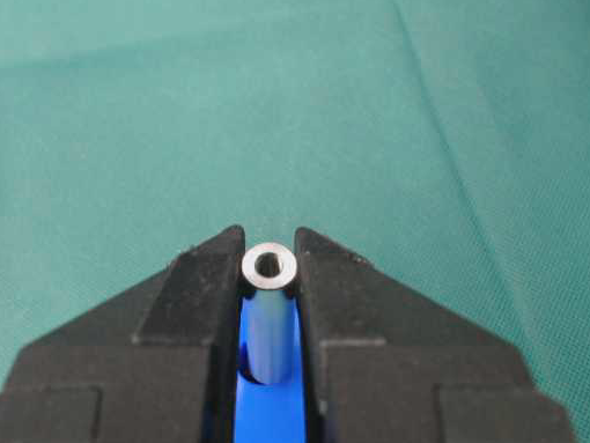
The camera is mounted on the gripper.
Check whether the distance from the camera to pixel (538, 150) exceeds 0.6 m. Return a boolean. False
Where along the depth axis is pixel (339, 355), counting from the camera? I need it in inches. Somewhere near 3.8 in.
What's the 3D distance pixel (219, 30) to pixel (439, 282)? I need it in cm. Best guess: 14.2 cm.
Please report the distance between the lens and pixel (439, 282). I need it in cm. Somewhere near 25.4 cm.
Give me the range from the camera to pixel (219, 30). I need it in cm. It's 31.5 cm away.
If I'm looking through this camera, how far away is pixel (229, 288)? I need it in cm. Depth: 12.5 cm.
